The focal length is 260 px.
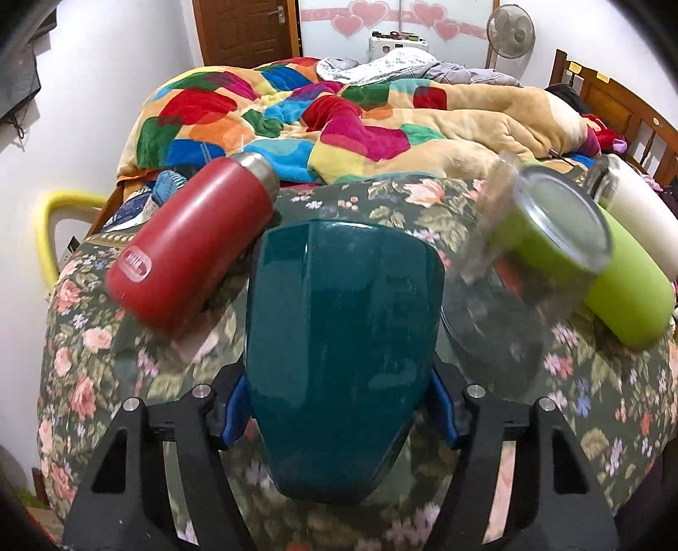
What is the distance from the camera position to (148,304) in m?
0.10

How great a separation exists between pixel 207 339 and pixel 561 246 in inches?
6.86

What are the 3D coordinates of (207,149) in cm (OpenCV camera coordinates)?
(-22.1, -20.6, 35.9)

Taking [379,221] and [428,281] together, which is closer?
[428,281]

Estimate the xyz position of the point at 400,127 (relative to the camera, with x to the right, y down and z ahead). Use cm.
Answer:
(11.8, -28.1, 43.7)

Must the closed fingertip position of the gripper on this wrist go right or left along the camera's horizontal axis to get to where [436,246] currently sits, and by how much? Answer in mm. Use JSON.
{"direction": "right", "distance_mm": 63}

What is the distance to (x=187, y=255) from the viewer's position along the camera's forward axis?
11.8 centimetres

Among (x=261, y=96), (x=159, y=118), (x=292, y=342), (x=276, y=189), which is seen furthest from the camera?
(x=261, y=96)

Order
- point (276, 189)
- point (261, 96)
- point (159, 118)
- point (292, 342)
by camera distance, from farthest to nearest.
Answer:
1. point (261, 96)
2. point (159, 118)
3. point (276, 189)
4. point (292, 342)

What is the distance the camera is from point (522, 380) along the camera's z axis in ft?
0.36

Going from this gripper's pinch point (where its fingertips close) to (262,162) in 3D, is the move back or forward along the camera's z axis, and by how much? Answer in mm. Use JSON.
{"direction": "forward", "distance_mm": 22}

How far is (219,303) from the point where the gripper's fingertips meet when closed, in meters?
0.08

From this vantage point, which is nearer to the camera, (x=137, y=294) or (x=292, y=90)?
(x=137, y=294)

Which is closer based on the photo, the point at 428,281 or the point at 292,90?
the point at 428,281

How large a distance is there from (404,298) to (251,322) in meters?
0.05

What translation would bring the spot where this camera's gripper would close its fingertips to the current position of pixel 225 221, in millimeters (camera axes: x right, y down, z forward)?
(-63, -64, 2)

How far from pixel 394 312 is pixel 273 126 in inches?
21.88

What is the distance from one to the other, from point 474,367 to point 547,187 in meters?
0.10

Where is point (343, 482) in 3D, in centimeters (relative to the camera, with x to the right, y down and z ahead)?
(0.1, 7.2, 6.8)

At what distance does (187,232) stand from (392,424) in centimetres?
12.7

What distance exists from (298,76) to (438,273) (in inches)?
32.59

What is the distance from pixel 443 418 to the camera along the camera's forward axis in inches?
2.60

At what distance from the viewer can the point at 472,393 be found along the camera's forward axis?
6.7cm

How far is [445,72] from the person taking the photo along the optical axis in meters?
0.49

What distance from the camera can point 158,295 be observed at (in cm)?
10.4

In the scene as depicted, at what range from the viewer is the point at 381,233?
0.07 metres

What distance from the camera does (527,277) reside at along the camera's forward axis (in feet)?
0.26
